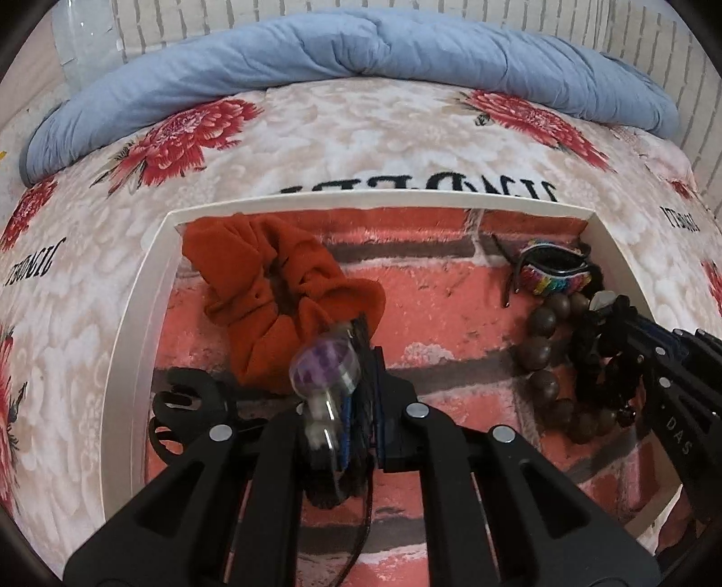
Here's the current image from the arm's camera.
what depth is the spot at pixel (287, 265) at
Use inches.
5.1 in.
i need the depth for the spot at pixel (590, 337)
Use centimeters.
11.6 cm.
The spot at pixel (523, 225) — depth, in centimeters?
17.8 cm.
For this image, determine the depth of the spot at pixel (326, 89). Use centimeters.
35.8 cm.
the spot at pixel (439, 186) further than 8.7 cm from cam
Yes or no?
Yes.
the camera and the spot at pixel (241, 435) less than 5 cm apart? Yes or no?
No.
